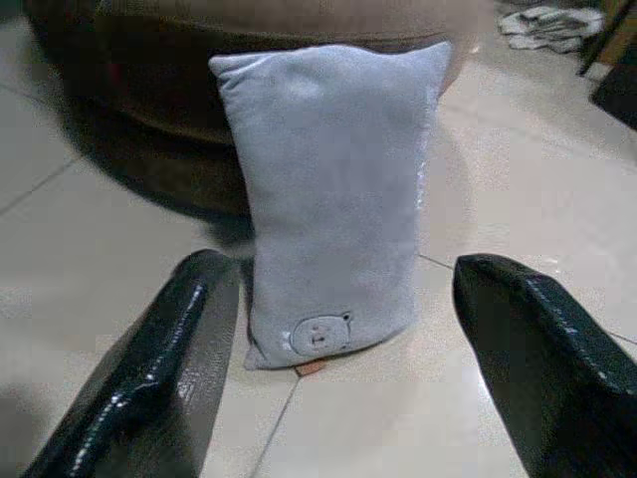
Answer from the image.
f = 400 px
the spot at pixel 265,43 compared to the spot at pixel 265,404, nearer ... the spot at pixel 265,43
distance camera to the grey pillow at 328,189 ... 0.415m
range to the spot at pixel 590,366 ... 0.060m
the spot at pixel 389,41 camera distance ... 0.470m
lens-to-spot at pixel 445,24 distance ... 0.521m
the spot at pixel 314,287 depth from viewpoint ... 0.466m
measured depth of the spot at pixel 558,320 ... 0.068m
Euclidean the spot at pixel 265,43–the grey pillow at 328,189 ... 0.172m
